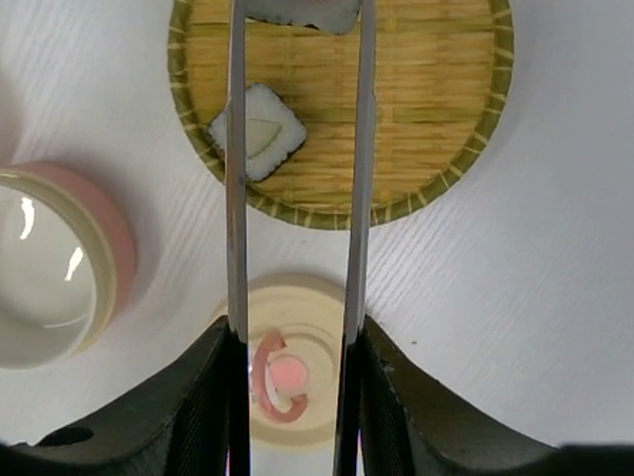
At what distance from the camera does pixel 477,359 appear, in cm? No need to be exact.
35 centimetres
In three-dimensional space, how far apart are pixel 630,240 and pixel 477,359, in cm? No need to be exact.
11 centimetres
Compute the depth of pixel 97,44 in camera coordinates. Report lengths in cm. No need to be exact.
31 centimetres
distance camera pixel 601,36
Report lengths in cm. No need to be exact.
30 centimetres
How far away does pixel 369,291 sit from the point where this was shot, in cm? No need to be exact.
34 centimetres
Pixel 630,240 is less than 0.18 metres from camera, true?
no
